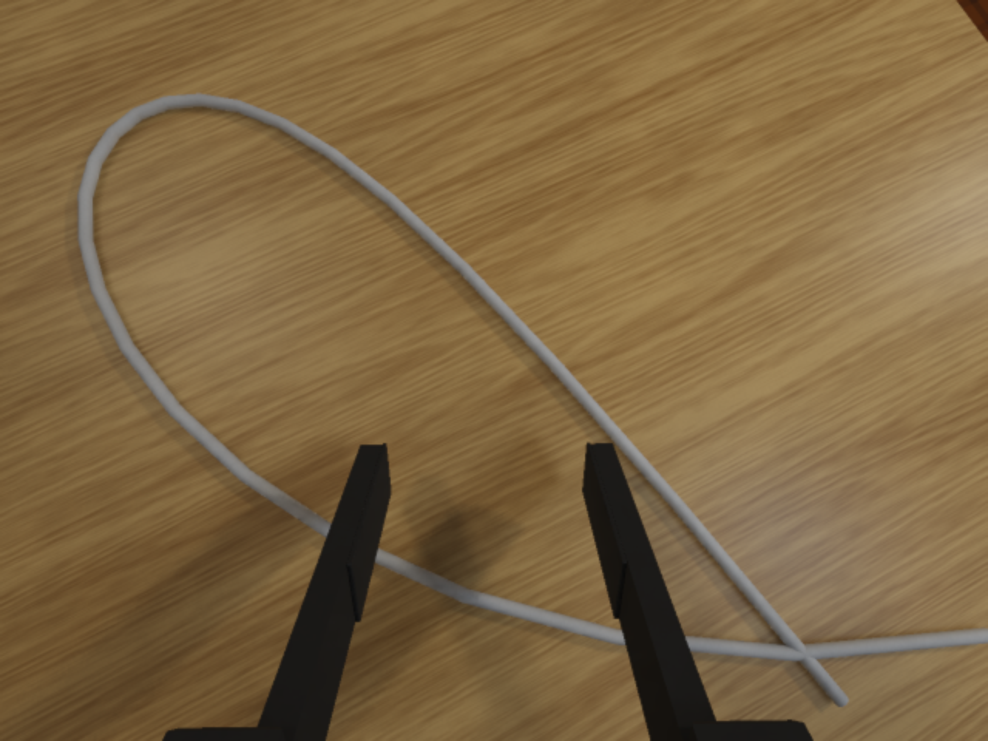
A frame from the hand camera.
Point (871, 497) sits 0.121 metres from the gripper's fingertips.
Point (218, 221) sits 0.119 metres from the gripper's fingertips.
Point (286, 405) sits 0.067 metres from the gripper's fingertips.
